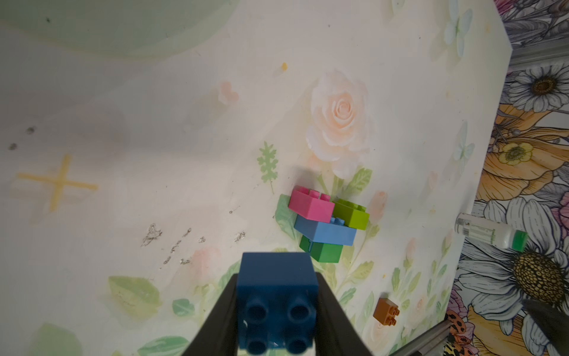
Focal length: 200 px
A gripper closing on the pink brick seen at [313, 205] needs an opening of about 26 mm.
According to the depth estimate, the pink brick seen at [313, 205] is 186 mm from the camera.
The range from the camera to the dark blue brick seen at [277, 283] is 80 mm.
